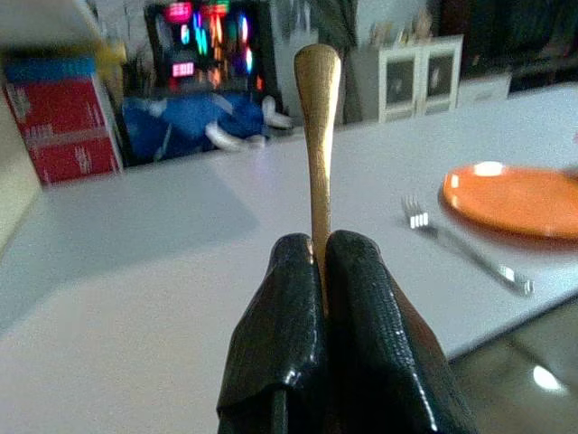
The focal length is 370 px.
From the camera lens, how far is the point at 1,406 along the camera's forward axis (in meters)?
0.265

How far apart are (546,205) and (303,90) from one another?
481 millimetres

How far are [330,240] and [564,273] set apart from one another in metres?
0.369

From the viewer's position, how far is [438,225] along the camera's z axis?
0.455 m

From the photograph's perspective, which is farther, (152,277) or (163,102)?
(163,102)

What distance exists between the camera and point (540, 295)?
331 millimetres

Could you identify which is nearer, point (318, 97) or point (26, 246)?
point (318, 97)

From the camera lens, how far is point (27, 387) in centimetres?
27.8

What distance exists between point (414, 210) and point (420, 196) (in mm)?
53

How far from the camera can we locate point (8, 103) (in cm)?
67.2

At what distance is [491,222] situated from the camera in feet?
1.419

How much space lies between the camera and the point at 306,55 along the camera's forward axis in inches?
5.12

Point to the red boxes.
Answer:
[67, 127]

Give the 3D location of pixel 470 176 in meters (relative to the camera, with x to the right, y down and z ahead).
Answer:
(0.273, -0.064, 0.561)

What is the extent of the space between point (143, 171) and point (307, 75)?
0.724 m

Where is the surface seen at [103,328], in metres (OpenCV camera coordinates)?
(-0.172, 0.100, 0.332)

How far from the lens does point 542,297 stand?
32.7 centimetres

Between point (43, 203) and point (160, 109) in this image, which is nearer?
point (43, 203)
